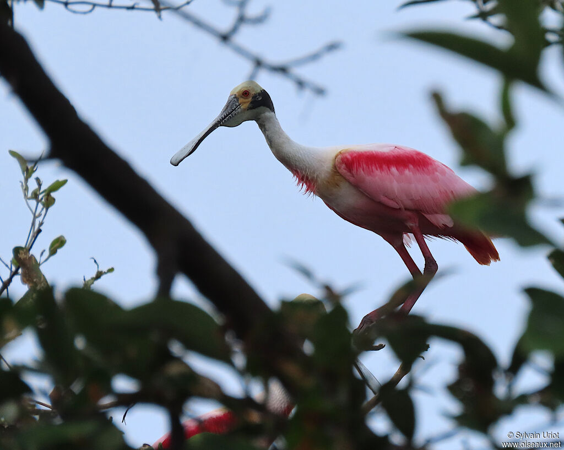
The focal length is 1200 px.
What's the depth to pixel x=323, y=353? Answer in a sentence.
Pixel x=323, y=353 sits 82.7 cm from the camera.
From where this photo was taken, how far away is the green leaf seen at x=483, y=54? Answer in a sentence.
Looking through the camera, the green leaf seen at x=483, y=54 is about 78.4 cm away.
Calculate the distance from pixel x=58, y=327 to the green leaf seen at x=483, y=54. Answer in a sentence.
A straight line from pixel x=58, y=327 to the green leaf seen at x=483, y=54 would be 34.2 cm long.
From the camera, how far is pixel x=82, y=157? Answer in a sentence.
The range from the camera to pixel x=82, y=157 is 84.1 cm.
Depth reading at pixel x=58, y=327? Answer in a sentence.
Looking through the camera, pixel x=58, y=327 is about 83.2 cm away.
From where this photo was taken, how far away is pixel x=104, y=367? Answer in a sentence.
The photo places pixel x=104, y=367 at a depth of 83.2 cm.
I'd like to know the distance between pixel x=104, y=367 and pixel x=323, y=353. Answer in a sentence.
A straight line from pixel x=104, y=367 to pixel x=323, y=353 would be 15.1 cm long.
